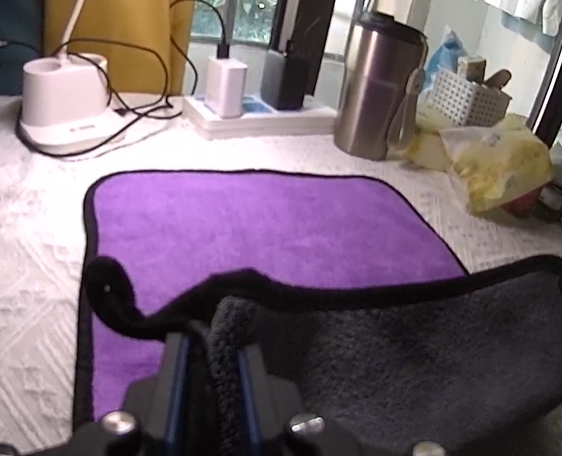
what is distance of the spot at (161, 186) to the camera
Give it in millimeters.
The camera sees the spot at (161, 186) at a depth of 314 millimeters.
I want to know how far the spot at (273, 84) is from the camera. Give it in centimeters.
The camera is separated from the spot at (273, 84) by 44.9 centimeters.
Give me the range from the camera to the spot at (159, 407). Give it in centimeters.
The depth of the spot at (159, 407) is 8.1 centimeters.
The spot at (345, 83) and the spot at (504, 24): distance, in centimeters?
The vector from the spot at (345, 83) to the spot at (504, 24) has a length of 189.7 centimeters.
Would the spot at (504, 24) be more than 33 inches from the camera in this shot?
Yes.
